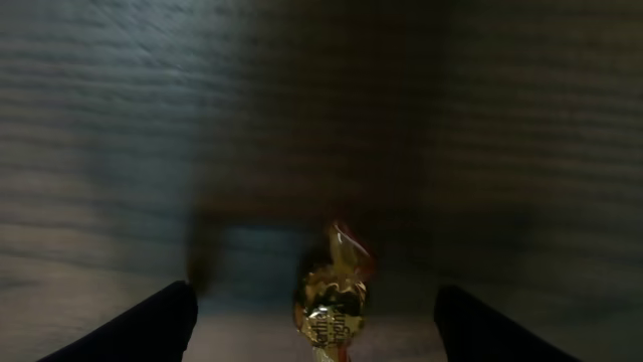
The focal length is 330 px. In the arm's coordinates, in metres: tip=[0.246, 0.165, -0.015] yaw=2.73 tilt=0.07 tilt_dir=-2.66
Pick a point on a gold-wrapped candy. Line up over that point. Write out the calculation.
Gold-wrapped candy: pixel (332, 308)
Where the gripper would land: (320, 285)
Offset right in the picture ≈ 0.003 m
Offset up in the picture ≈ 0.003 m
Picture right, in the arm's axes = (cos(yaw), sin(yaw)) = (cos(2.73), sin(2.73)) = (-0.916, 0.400)
Picture up, in the arm's axes = (-sin(yaw), cos(yaw)) = (-0.400, -0.916)
Move = offset right × picture right + offset up × picture up = 0.003 × (-0.916, 0.400) + 0.003 × (-0.400, -0.916) = (-0.004, -0.002) m
Target = tip + move = (0.246, 0.165) + (-0.004, -0.002) = (0.242, 0.163) m
Length of the move = √((-0.004)² + (-0.002)²) = 0.004 m
Lined up to begin with (within 0.02 m)? 0.004 < 0.02, so yes
